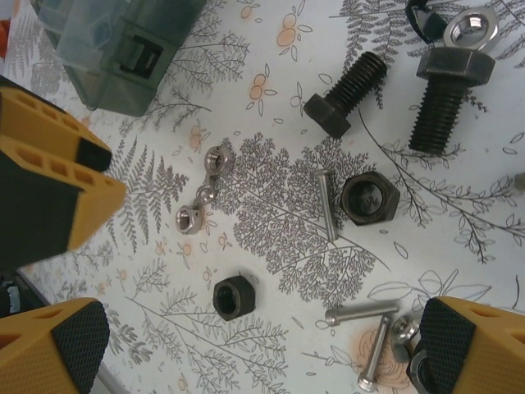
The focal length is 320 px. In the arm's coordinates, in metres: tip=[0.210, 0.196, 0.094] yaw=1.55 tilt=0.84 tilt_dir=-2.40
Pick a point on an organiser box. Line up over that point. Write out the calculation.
Organiser box: pixel (123, 48)
Spot straight below the gripper: (367, 280)
Gap right in the image ≈ -0.147 m
Gap up in the image ≈ 0.152 m
Image right, in the arm's axes = (cos(yaw), sin(yaw)) = (cos(1.55), sin(1.55)) = (0.021, 1.000)
Image up, in the arm's axes = (-sin(yaw), cos(yaw)) = (-1.000, 0.021)
Move = gap right * image right + gap up * image up = -0.147 * (0.021, 1.000) + 0.152 * (-1.000, 0.021) = (-0.155, -0.144) m
Goal = tip + move = (0.210, 0.196) + (-0.155, -0.144) = (0.055, 0.052) m
Length of the move = sqrt((-0.155)^2 + (-0.144)^2) = 0.212 m
Already lined up (within 0.02 m)? 0.212 >= 0.02, so no
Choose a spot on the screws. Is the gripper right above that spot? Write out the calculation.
Screws: pixel (326, 204)
Spot straight below the gripper: (367, 280)
Gap right in the image ≈ -0.017 m
Gap up in the image ≈ 0.038 m
Image right, in the arm's axes = (cos(yaw), sin(yaw)) = (cos(1.55), sin(1.55)) = (0.021, 1.000)
Image up, in the arm's axes = (-sin(yaw), cos(yaw)) = (-1.000, 0.021)
Move = gap right * image right + gap up * image up = -0.017 * (0.021, 1.000) + 0.038 * (-1.000, 0.021) = (-0.038, -0.016) m
Goal = tip + move = (0.210, 0.196) + (-0.038, -0.016) = (0.172, 0.180) m
Length of the move = sqrt((-0.038)^2 + (-0.016)^2) = 0.041 m
Lined up (within 0.02 m)? 0.041 >= 0.02, so no
